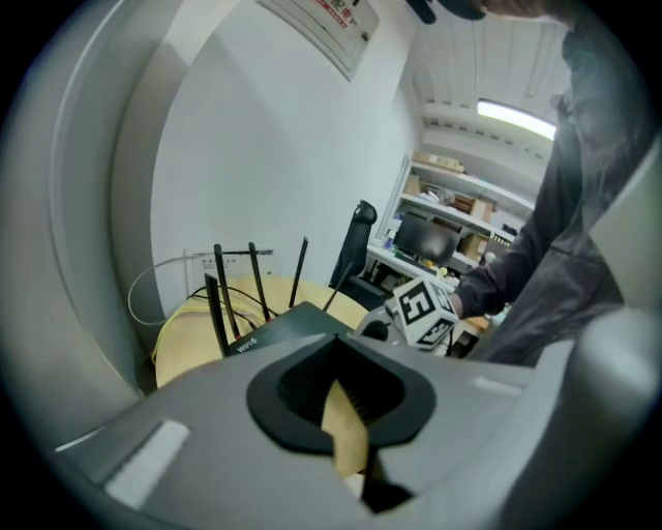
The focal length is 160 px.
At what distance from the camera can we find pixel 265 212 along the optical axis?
49.2 centimetres

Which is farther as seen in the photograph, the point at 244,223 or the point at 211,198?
the point at 244,223

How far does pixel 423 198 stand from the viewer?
1598 millimetres

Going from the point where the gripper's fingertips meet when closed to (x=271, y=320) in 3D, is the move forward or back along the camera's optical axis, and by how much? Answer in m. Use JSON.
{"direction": "forward", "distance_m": 0.207}

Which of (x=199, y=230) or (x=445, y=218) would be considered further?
(x=445, y=218)

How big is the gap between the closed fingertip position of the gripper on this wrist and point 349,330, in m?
0.277

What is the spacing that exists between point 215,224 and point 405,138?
2.007 meters

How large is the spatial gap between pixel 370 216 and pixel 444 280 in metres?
0.882

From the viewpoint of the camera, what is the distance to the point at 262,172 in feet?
1.371

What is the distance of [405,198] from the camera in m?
1.675

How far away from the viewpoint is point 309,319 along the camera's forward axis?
0.360 m

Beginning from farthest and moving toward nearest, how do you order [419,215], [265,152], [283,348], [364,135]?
[419,215] → [364,135] → [265,152] → [283,348]

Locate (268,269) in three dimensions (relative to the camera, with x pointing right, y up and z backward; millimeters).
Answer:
(-244, -21, -571)

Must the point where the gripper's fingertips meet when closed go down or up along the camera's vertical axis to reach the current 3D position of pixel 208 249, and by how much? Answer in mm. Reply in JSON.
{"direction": "up", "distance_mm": 96}

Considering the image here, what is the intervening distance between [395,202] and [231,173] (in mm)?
1825

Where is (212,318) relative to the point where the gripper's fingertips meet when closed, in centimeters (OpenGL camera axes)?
(-14.0, -0.7, -3.3)

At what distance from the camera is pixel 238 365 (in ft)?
0.203

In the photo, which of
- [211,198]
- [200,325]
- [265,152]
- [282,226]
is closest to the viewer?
[200,325]

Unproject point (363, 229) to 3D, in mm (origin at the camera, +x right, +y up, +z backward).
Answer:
(263, 294, -1278)

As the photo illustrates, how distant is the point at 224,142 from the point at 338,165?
48.2cm

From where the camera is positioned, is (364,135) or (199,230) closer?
(199,230)

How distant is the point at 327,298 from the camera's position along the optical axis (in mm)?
548

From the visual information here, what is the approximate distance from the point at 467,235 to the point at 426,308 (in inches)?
83.78

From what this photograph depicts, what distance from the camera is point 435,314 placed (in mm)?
170

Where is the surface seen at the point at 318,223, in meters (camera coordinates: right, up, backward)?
(-0.066, 0.193, -0.714)

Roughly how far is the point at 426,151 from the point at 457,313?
112.35 inches

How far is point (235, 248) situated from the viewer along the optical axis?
458 mm
